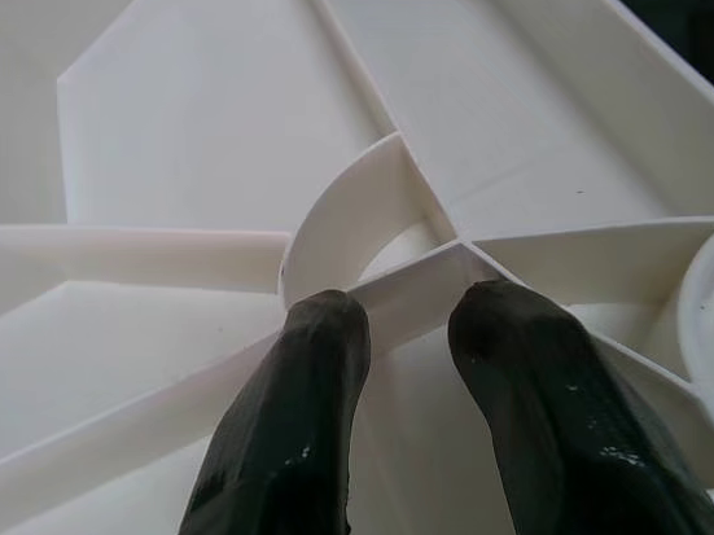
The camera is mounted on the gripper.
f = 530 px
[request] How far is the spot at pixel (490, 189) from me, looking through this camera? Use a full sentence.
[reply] The spot at pixel (490, 189) sits 0.146 m from the camera.
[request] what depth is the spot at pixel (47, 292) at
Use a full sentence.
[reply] The camera is separated from the spot at pixel (47, 292) by 0.153 m.
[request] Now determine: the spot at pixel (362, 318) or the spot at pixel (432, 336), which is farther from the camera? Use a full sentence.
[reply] In terms of distance to the camera, between the spot at pixel (362, 318) and the spot at pixel (432, 336) the larger belongs to the spot at pixel (432, 336).
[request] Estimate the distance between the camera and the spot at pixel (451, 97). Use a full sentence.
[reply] The spot at pixel (451, 97) lies at roughly 0.168 m from the camera.
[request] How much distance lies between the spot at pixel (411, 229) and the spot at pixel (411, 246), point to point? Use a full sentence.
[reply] The estimated distance from the spot at pixel (411, 246) to the spot at pixel (411, 229) is 0.006 m.
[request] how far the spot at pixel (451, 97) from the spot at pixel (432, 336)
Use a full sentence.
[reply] A string stretched from the spot at pixel (451, 97) to the spot at pixel (432, 336) would measure 0.086 m.
